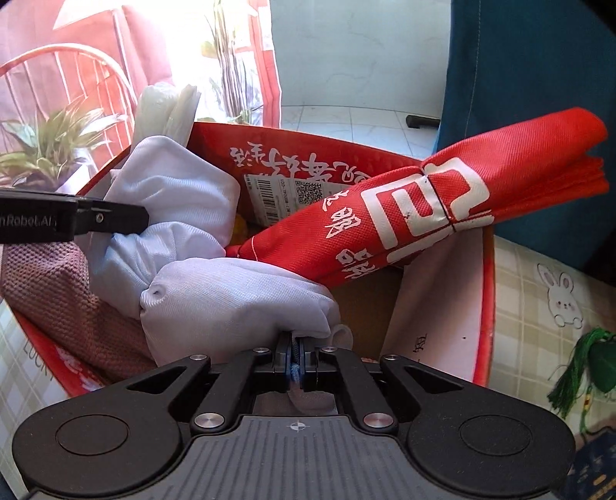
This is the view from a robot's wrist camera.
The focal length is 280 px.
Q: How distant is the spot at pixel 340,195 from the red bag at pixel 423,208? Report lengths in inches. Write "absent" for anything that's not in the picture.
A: 2.2 inches.
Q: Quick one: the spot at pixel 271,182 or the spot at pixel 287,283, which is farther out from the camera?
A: The spot at pixel 271,182.
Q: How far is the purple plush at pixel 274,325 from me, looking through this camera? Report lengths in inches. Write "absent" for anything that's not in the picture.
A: absent
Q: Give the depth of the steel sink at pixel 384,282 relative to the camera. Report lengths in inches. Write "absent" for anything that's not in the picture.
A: absent
